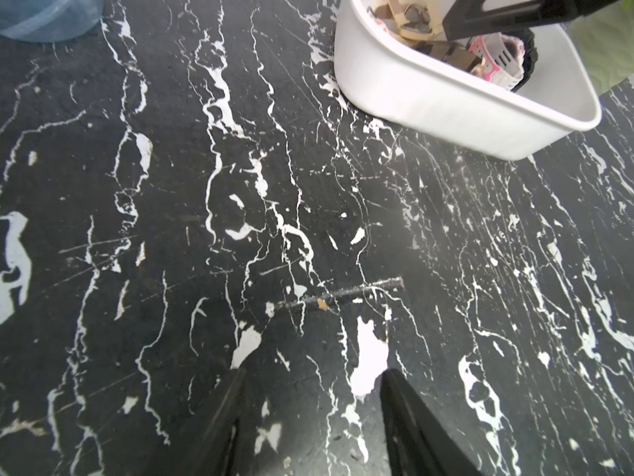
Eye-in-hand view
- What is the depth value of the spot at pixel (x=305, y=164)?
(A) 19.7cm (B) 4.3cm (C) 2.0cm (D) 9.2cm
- A
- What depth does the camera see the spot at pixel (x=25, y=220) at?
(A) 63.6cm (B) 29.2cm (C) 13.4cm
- C
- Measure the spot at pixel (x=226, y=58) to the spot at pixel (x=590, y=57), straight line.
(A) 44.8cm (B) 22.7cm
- A
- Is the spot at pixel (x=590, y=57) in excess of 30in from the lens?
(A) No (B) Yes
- A
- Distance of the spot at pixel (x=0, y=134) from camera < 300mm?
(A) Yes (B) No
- A
